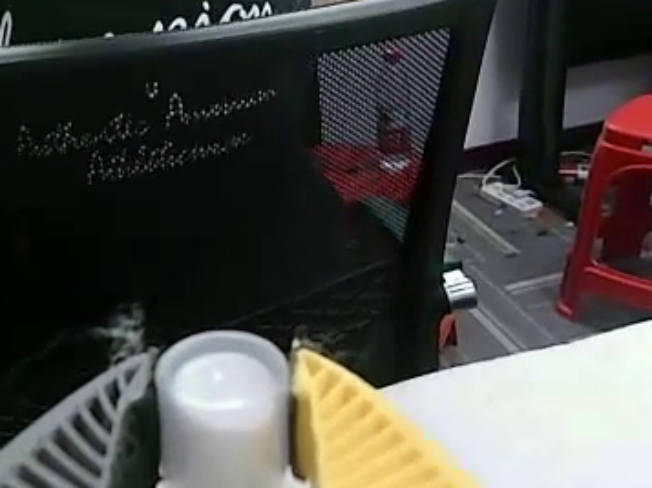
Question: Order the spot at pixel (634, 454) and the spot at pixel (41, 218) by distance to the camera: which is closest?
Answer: spot at pixel (634, 454)

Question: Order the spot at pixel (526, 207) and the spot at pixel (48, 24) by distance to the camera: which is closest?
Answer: spot at pixel (48, 24)

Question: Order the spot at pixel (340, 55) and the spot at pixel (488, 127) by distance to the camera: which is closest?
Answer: spot at pixel (340, 55)

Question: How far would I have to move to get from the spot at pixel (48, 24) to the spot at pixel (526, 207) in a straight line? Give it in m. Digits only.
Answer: 1.771

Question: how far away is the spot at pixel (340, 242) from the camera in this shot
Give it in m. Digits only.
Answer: 0.753

